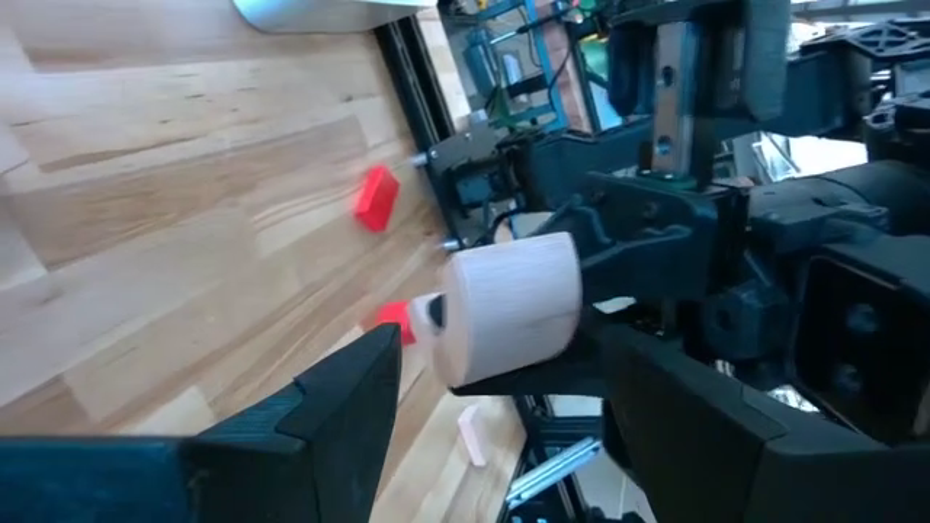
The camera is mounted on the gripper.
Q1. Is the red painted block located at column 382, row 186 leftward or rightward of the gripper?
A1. Left.

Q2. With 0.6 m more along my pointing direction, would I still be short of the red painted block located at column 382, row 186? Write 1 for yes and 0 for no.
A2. 0

